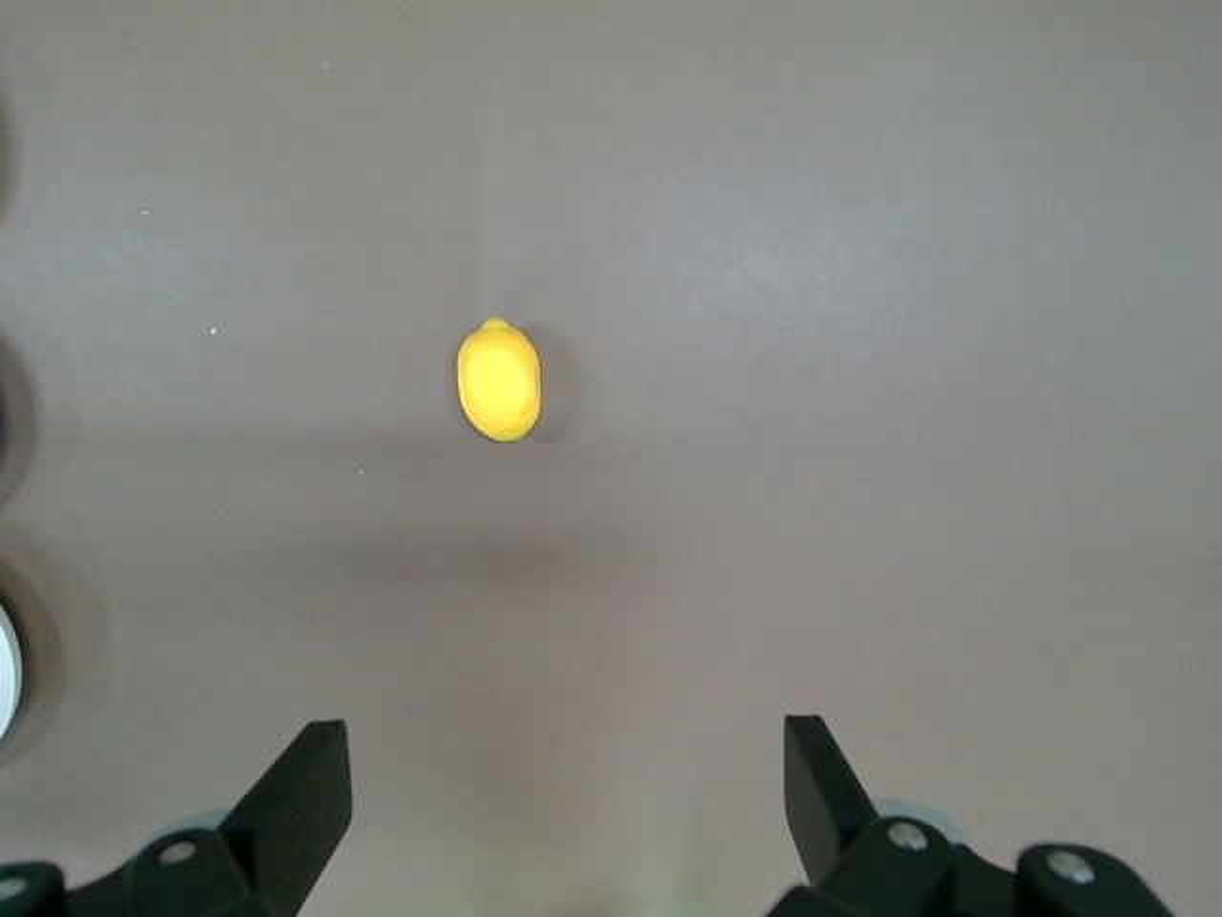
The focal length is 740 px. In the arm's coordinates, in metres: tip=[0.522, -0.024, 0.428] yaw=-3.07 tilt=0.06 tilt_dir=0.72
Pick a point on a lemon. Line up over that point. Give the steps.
Lemon: at (499, 362)
Where the gripper would land: (623, 454)
Error right in the picture ≈ -0.085 m
Error up in the picture ≈ 0.074 m
Picture right, in the arm's axes = (cos(yaw), sin(yaw)) = (cos(-3.07), sin(-3.07)) = (-0.997, -0.072)
Picture up, in the arm's axes = (-sin(yaw), cos(yaw)) = (0.072, -0.997)
Move = error right × picture right + error up × picture up = -0.085 × (-0.997, -0.072) + 0.074 × (0.072, -0.997) = (0.090, -0.068) m
New position = tip + move = (0.522, -0.024) + (0.090, -0.068) = (0.612, -0.092) m
Length of the move = √(0.090² + (-0.068)²) = 0.113 m
Lined up before the move (within 0.02 m)? 0.113 ≥ 0.02, so no
